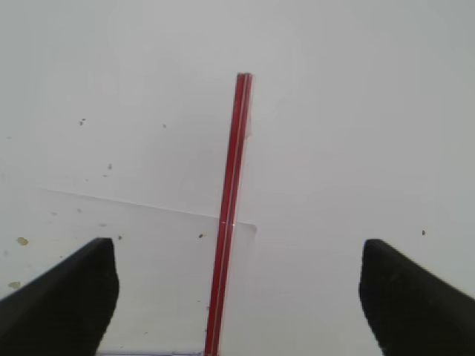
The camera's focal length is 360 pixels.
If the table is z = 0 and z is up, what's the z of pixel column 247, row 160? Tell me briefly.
Pixel column 247, row 160 is 0.0 cm above the table.
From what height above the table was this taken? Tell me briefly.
The camera is 25.2 cm above the table.
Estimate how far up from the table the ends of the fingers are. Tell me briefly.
The tool tip's height over the table is 14.2 cm.
